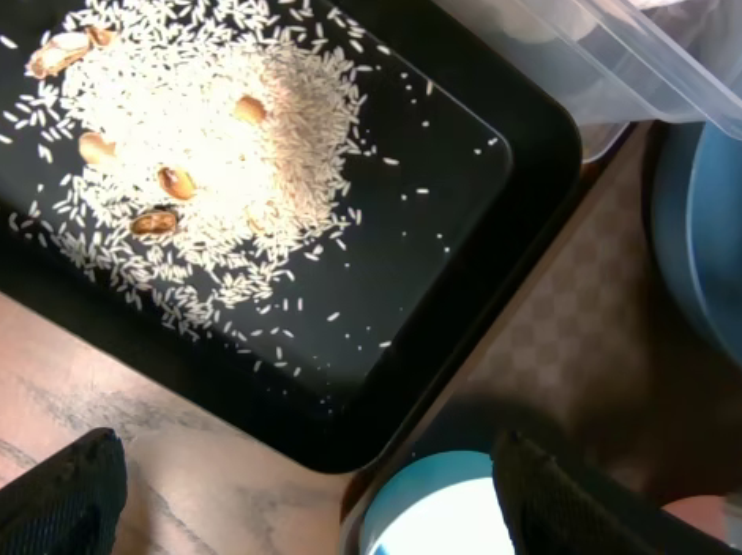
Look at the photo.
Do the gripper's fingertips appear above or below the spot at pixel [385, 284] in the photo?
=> Below.
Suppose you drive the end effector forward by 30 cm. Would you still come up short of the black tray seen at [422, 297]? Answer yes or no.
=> No.
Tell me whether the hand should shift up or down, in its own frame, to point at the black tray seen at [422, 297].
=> Down.
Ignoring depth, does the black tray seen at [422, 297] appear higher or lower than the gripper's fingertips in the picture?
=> Higher.
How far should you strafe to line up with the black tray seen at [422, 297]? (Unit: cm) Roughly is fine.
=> Right by 6 cm.
